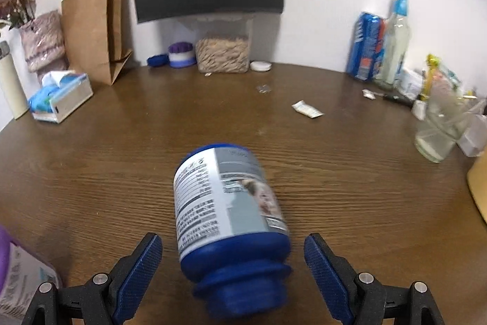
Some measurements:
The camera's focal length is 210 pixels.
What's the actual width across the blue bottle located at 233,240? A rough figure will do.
~5cm
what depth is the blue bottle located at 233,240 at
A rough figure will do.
~9cm
